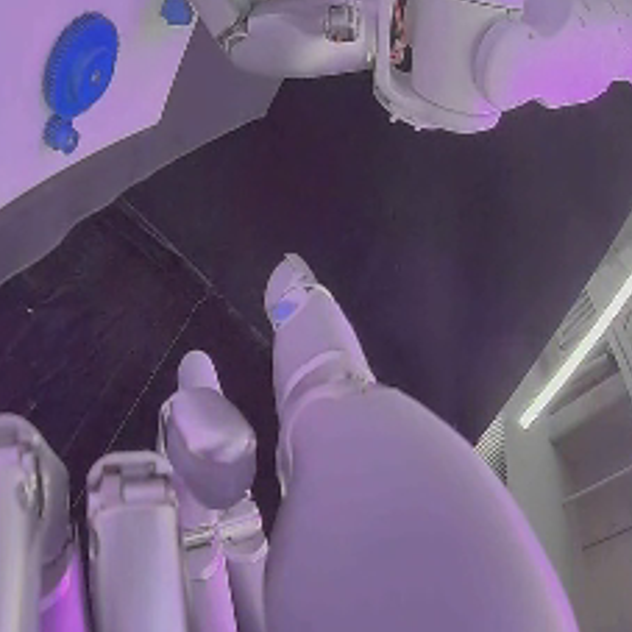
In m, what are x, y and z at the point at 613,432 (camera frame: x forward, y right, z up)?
(2.335, 2.326, -0.585)

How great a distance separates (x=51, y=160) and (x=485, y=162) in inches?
43.10

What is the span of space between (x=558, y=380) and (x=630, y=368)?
1.947ft

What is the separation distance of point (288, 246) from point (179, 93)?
2.247 feet

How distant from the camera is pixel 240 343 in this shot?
42.26 inches

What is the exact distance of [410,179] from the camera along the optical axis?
3.471ft

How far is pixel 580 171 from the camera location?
1.062 metres

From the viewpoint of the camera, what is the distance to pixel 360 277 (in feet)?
3.755

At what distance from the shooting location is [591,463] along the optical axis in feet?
7.754

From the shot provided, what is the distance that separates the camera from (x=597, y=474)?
2306 millimetres

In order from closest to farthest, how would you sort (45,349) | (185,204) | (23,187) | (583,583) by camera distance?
(23,187)
(45,349)
(185,204)
(583,583)

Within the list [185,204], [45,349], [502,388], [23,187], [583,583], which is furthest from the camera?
[583,583]

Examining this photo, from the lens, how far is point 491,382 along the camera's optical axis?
129.8 cm

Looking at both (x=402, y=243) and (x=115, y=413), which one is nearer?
(x=115, y=413)

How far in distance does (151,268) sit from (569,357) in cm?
247.3

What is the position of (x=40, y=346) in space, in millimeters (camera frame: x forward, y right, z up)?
(680, -587, -22)

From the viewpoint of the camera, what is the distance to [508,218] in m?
1.105

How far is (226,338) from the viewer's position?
1045 millimetres

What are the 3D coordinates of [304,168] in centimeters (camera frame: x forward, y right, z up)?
(103.6, -2.9, 32.9)

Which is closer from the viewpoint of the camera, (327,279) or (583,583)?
(327,279)

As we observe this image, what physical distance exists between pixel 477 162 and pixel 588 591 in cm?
260.1

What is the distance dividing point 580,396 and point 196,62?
312.9 centimetres

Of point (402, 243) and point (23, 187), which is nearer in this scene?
point (23, 187)
